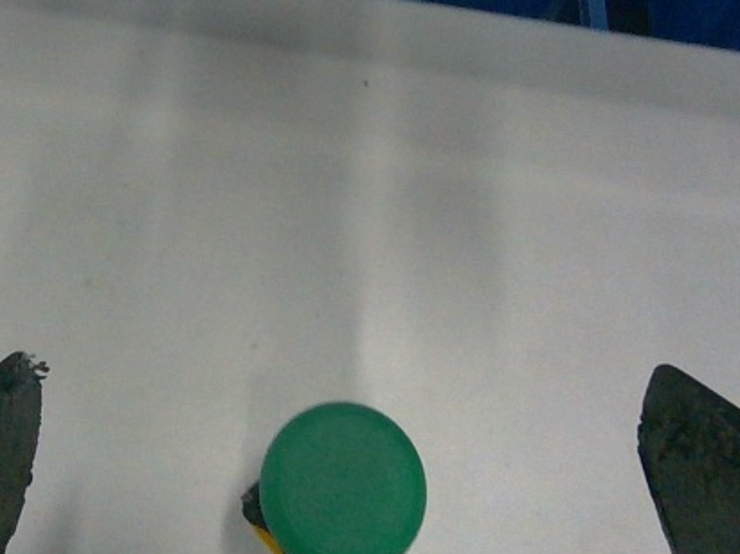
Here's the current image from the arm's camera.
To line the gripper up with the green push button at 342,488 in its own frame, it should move 0.007 m to the right and 0.062 m down.
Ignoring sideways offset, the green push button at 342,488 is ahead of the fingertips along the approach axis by 0.031 m.
